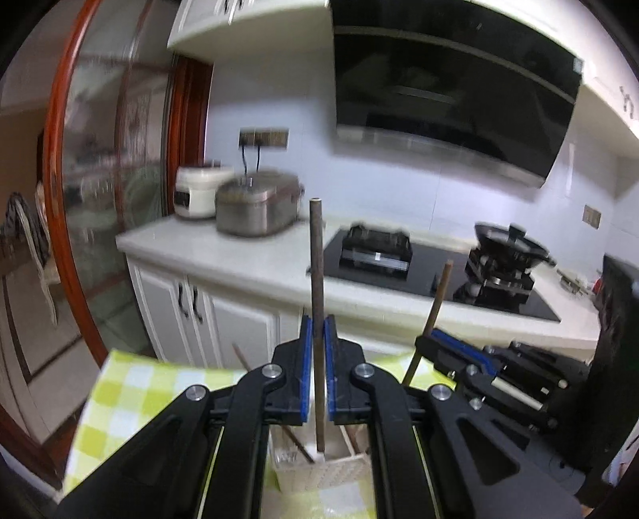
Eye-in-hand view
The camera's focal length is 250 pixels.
Q: What's the depth to the white perforated utensil basket @ (320, 471) in metres? Leave out the unit.
A: 0.179
Q: What's the depth to the point at (354, 124) in metres? Leave out the unit.
A: 0.812
Q: What's the depth to the point at (362, 418) in metres? Leave out the unit.
A: 0.067
